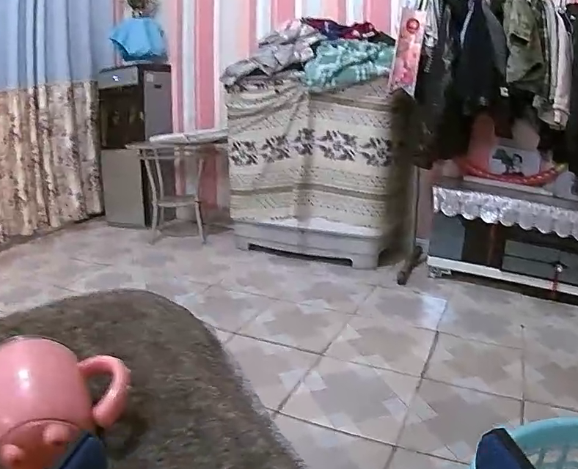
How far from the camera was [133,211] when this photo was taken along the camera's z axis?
8.886ft

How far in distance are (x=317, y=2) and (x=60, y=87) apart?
160.6 cm

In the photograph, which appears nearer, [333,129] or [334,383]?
[334,383]

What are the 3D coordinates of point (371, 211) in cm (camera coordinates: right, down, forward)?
(35.2, -10.4, 193.1)

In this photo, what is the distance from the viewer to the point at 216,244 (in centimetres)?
236.1

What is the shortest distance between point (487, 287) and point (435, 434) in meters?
1.06

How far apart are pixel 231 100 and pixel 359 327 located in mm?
1228

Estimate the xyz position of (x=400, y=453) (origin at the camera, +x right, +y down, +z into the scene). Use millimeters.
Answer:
(250, 477, 899)

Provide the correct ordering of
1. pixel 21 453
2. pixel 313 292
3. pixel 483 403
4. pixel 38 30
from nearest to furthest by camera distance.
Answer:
1. pixel 21 453
2. pixel 483 403
3. pixel 313 292
4. pixel 38 30

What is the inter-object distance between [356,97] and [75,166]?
73.39 inches

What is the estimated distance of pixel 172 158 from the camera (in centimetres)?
255.6

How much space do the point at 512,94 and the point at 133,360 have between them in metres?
1.77

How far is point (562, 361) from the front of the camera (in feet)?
4.08

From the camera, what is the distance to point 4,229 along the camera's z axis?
7.651 feet

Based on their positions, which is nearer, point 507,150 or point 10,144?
point 507,150

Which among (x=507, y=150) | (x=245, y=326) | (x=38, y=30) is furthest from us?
(x=38, y=30)

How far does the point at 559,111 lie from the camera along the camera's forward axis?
1.43m

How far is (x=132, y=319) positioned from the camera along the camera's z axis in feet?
1.31

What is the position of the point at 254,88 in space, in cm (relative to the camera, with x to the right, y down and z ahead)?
(-15.5, -66.8, 198.6)

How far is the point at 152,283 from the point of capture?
73.29 inches

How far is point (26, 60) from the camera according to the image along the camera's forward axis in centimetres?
223.9

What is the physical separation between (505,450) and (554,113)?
5.721ft

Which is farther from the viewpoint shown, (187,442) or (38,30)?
(38,30)
